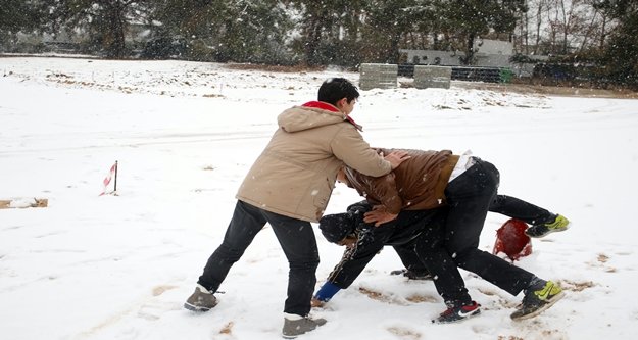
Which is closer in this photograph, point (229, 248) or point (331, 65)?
point (229, 248)

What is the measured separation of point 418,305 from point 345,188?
3.66 meters

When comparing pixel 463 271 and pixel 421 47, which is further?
pixel 421 47

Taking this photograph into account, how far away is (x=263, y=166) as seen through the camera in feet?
10.9

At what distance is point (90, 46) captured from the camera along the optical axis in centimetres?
4491

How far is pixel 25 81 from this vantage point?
19.1 metres

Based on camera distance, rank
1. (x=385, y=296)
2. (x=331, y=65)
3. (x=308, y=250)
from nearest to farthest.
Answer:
1. (x=308, y=250)
2. (x=385, y=296)
3. (x=331, y=65)

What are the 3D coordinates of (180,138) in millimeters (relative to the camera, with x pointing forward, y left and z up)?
(10672, 2836, 646)

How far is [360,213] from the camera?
3.76 meters

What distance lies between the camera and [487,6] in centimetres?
3216

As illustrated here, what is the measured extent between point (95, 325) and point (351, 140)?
2052 millimetres

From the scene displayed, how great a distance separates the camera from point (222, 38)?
115 feet

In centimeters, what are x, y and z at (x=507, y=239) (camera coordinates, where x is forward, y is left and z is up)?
(445, -161, -59)

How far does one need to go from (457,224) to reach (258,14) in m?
32.5

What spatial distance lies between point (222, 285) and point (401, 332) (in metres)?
1.46

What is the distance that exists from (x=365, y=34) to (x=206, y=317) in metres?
33.2

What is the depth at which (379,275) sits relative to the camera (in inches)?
172

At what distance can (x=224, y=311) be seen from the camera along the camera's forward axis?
365 cm

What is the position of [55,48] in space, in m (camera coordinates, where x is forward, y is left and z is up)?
(46.94, 23.66, 10.91)

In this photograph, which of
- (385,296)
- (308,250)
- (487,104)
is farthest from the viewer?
(487,104)

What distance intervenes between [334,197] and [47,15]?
42026 mm

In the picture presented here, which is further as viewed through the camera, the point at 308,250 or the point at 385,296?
the point at 385,296

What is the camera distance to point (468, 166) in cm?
350
